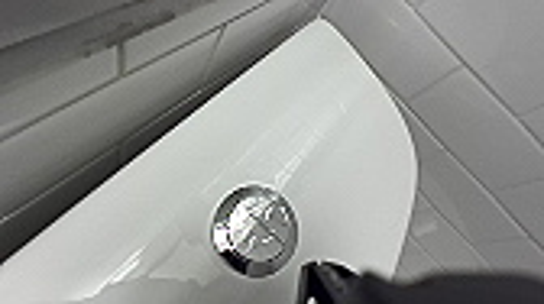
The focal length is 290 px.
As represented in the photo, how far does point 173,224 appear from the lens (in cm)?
22.6

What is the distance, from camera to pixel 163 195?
0.753 feet

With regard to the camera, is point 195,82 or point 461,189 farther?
point 461,189

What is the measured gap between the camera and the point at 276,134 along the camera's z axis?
11.46 inches

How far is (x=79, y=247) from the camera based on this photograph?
0.190 m

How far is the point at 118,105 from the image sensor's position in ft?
0.667

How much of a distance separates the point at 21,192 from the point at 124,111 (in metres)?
0.087

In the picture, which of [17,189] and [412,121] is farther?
[412,121]

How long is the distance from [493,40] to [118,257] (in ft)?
1.307

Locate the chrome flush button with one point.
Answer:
[254,228]

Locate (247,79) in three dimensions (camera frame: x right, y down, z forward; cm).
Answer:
(-2.1, -8.4, 30.0)

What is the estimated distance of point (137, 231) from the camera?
0.213 metres

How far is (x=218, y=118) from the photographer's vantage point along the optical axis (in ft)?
0.893

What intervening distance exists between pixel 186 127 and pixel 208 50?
7.0cm

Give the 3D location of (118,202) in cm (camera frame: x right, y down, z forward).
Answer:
(-11.0, 3.1, 21.3)

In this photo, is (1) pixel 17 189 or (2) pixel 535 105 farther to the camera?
(2) pixel 535 105

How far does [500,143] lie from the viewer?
0.338 meters

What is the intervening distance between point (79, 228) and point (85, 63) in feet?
0.373
